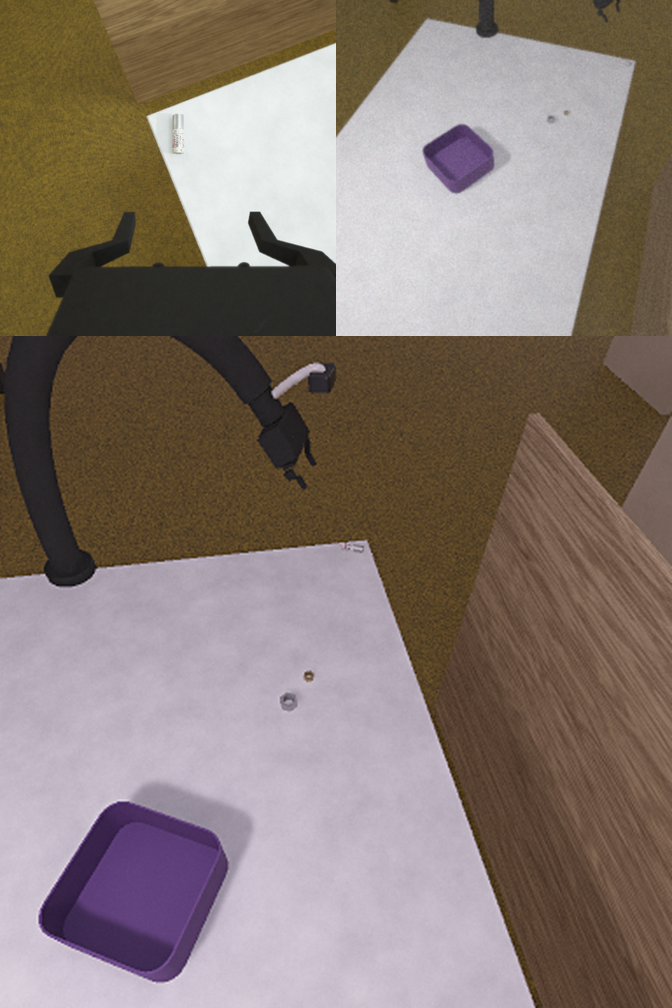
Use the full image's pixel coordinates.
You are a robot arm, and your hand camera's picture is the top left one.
[INFO] tool tip to the battery (mm): 168
